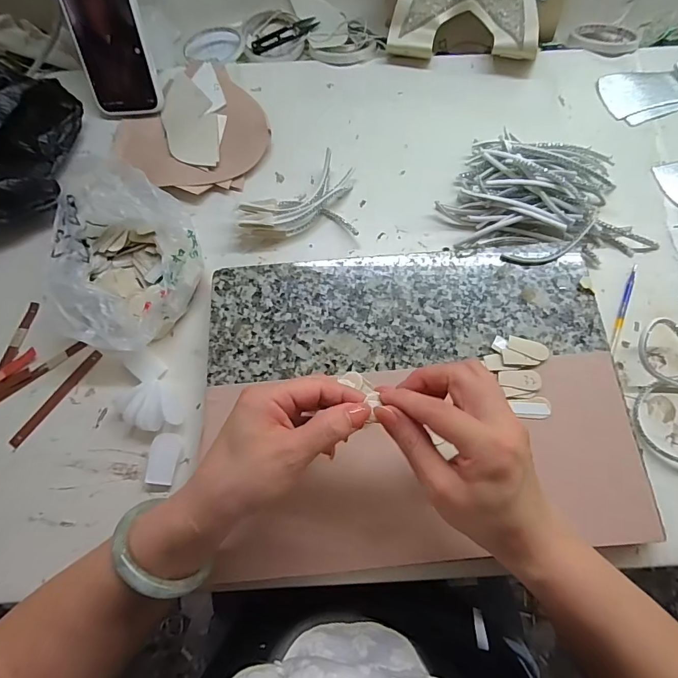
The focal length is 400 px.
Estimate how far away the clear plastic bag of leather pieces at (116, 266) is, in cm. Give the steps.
Edge pixels: (117, 161), (117, 352)
Real size ≈ 19.1 cm
Size in pixels = 352 − 161 = 191 px
Depth = focal length × real size / size in pixels = 400 × 19.1 / 191 = 40.0 cm
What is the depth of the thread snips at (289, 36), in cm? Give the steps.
Edge pixels: (251, 51), (318, 20)
Real size ≈ 10.3 cm
Size in pixels = √((318 − 251)² + (51 − 20)²) = 74 px
Depth = focal length × real size / size in pixels = 400 × 10.3 / 74 = 55.7 cm
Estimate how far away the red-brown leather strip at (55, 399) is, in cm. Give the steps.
Edge pixels: (99, 352), (11, 446)
Real size ≈ 12.6 cm
Size in pixels = √((99 − 11)² + (446 − 352)²) = 129 px
Depth = focal length × real size / size in pixels = 400 × 12.6 / 129 = 39.1 cm
